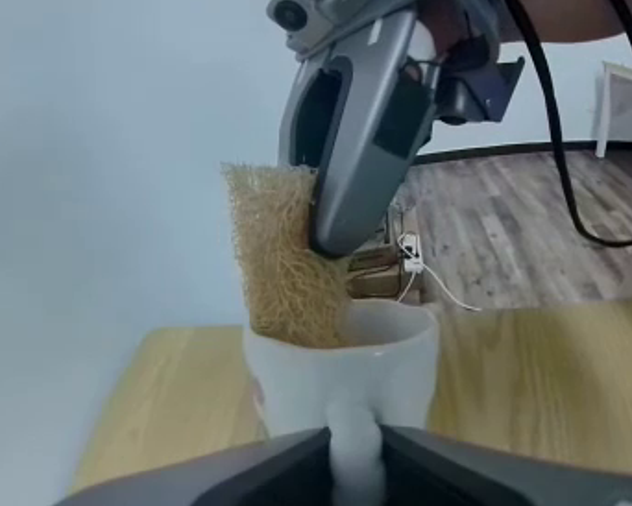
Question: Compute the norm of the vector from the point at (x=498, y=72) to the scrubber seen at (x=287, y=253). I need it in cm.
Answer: Around 15.9 centimeters.

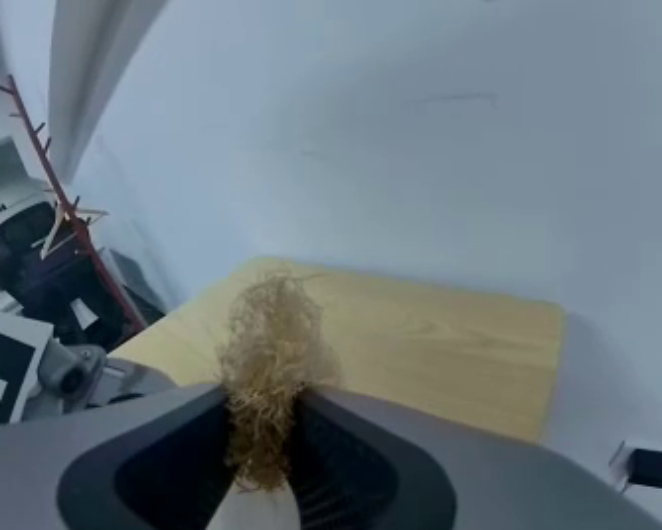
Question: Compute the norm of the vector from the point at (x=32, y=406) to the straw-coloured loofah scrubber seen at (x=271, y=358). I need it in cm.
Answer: Around 16.3 centimeters.

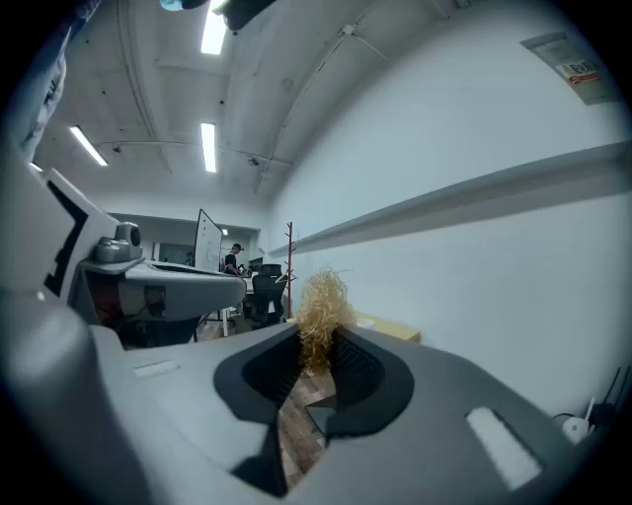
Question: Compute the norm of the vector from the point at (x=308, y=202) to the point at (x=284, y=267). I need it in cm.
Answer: Around 149.4 centimeters.

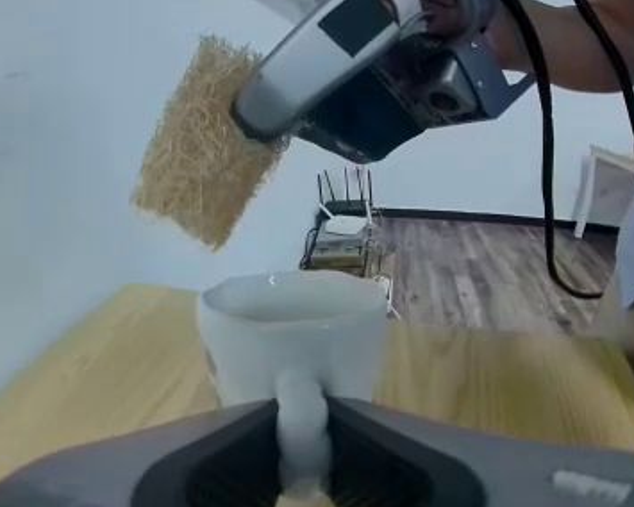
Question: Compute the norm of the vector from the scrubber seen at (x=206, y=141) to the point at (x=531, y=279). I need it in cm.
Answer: Around 181.9 centimeters.

